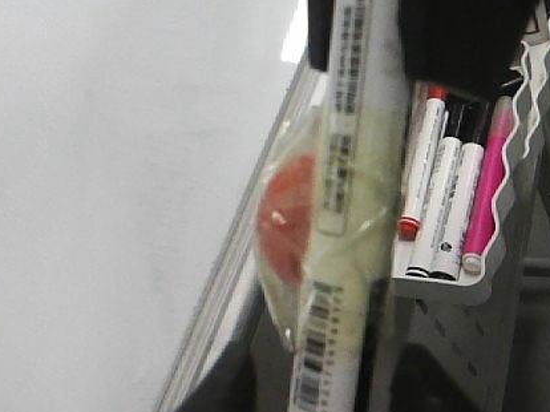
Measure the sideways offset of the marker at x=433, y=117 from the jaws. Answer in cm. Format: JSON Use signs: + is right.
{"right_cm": 8.5}
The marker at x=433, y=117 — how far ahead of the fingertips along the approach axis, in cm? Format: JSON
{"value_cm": 36.4}
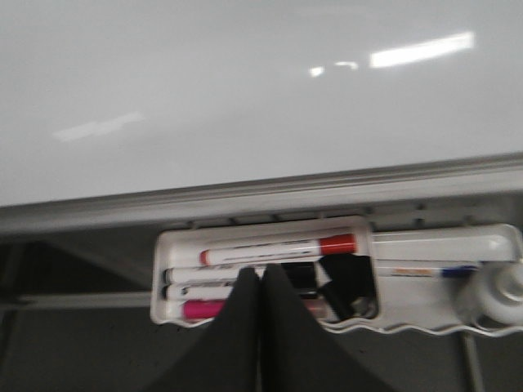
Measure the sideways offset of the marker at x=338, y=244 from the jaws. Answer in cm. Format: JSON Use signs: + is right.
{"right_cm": 6.7}
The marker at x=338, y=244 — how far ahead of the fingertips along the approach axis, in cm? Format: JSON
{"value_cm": 21.0}
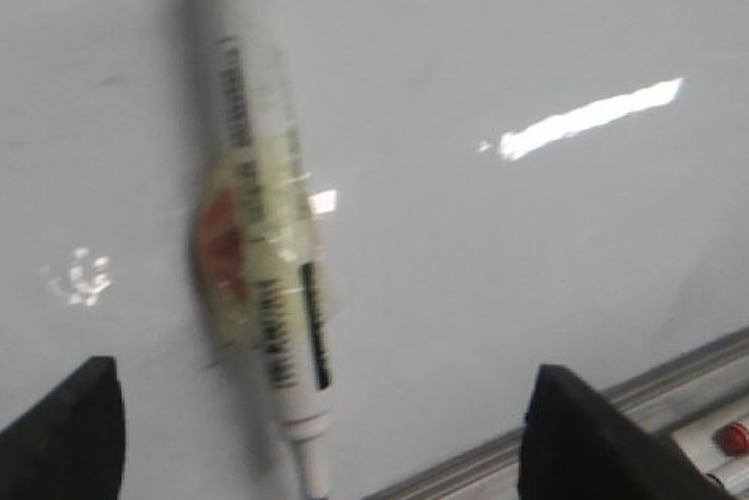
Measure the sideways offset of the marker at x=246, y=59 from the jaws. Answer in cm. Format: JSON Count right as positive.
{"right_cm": -1.7}
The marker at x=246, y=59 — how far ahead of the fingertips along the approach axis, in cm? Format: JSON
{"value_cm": 7.5}
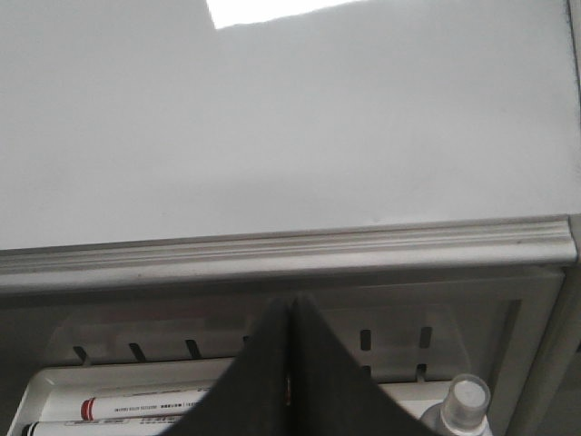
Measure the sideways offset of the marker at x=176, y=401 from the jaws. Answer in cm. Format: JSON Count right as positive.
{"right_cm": -7.9}
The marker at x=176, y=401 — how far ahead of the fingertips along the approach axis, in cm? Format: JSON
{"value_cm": 14.4}
